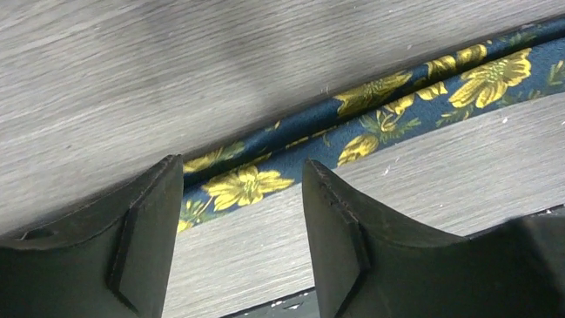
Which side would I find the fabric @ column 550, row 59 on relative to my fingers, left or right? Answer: Right.
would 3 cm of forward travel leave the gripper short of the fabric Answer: Yes.
